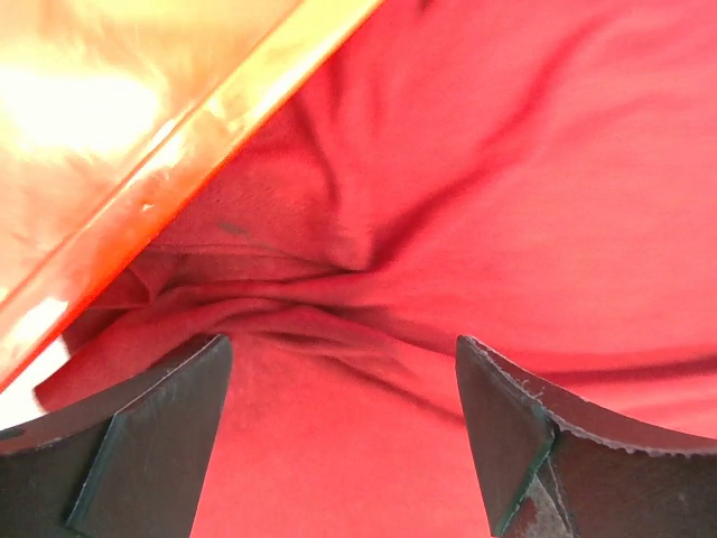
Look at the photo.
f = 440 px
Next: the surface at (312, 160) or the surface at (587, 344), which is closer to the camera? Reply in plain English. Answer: Of the surface at (312, 160) and the surface at (587, 344), the lower depth value goes to the surface at (312, 160).
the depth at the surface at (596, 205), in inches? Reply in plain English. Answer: The camera sees the surface at (596, 205) at a depth of 9.2 in.
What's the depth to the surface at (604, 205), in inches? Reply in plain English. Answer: The depth at the surface at (604, 205) is 9.3 in.
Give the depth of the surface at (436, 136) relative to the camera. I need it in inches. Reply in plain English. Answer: The image puts the surface at (436, 136) at a depth of 7.9 in.
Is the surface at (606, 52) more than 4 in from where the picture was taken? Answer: Yep
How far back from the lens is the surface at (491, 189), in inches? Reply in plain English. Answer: The z-distance from the camera to the surface at (491, 189) is 8.5 in.
